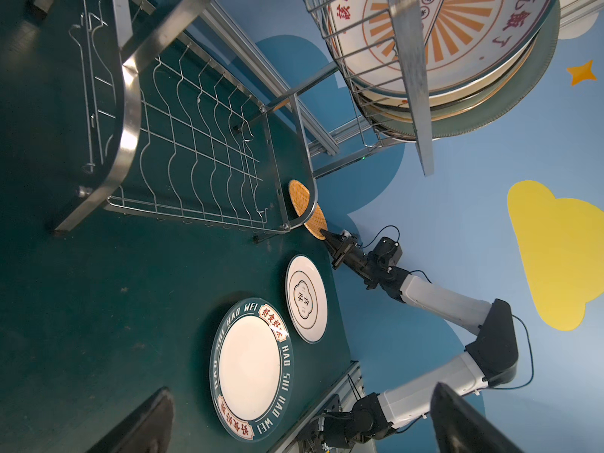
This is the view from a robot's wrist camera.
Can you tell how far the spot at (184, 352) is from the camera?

about 12.4 inches

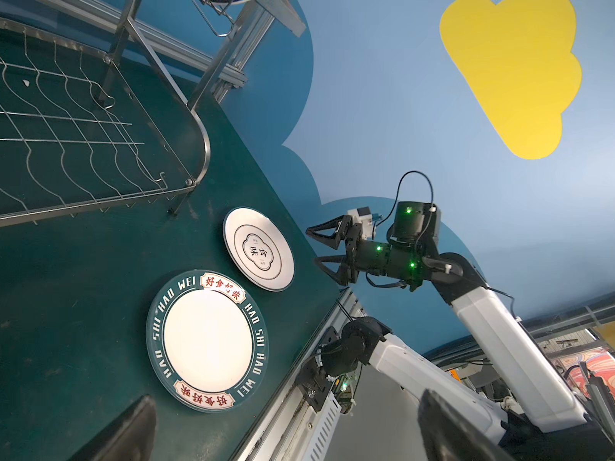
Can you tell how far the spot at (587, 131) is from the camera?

about 22.6 inches

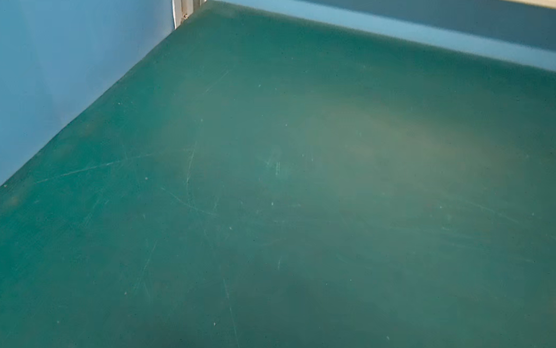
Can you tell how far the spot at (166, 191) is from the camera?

about 9.3 inches

